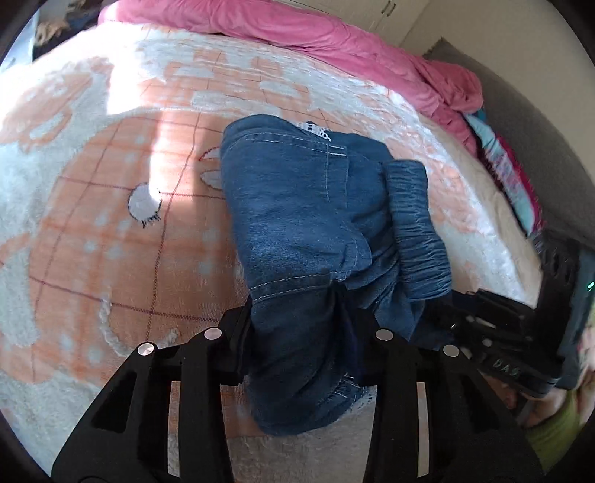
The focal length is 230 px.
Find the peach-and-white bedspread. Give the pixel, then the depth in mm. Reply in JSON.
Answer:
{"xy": [111, 185], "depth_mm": 116}

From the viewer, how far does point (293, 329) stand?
0.086 m

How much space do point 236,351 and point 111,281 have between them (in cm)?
8.2

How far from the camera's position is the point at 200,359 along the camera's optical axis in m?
0.060

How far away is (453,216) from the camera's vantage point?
0.916ft

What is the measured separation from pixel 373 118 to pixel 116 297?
1.380 ft

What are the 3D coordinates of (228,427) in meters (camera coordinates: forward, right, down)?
(0.078, -0.033, 0.091)

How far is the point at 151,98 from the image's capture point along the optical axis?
0.571 ft

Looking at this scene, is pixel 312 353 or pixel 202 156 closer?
pixel 312 353

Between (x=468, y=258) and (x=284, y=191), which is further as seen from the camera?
(x=468, y=258)

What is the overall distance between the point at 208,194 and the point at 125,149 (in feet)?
0.287

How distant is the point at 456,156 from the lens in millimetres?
530

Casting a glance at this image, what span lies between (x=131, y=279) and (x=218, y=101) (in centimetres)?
20.4

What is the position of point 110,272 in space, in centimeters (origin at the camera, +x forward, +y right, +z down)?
(9.2, -10.1, 2.0)

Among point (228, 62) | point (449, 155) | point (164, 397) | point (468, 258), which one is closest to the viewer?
point (164, 397)

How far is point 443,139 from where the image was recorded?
0.570 m

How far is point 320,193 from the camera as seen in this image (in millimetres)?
120

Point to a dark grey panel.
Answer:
[536, 114]

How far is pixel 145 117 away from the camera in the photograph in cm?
15.7
